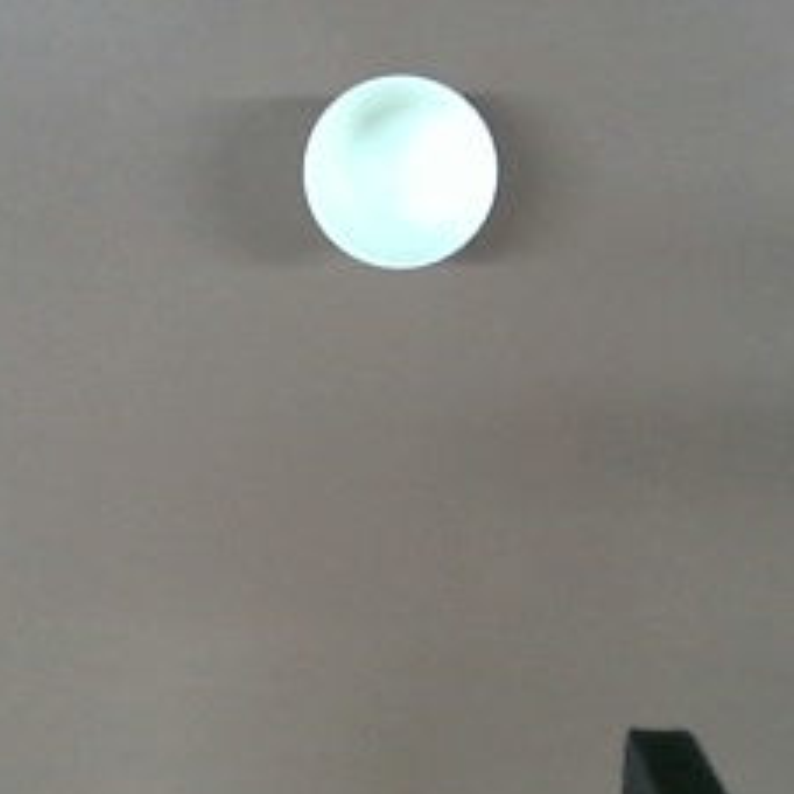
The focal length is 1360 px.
- What's the actual width across the white cup seen at column 403, row 162? I need it in centimetres.
- Around 7.7 cm.
